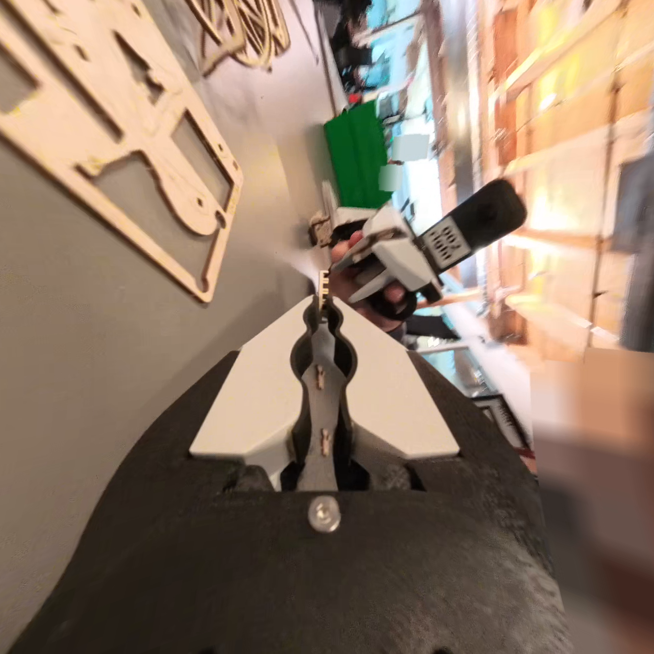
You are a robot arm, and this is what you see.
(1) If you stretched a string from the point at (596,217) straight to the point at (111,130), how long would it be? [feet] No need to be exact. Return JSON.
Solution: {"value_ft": 17}
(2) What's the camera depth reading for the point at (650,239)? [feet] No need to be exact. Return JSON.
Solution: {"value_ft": 6}
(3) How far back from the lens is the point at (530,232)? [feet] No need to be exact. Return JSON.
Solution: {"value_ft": 15}
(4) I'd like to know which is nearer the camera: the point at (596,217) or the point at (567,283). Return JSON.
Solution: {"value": "point at (596,217)"}
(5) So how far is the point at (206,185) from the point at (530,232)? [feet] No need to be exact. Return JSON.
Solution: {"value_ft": 19}
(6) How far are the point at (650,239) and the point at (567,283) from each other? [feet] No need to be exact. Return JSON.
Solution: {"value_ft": 9}
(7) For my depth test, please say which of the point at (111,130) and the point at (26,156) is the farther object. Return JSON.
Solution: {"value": "point at (111,130)"}
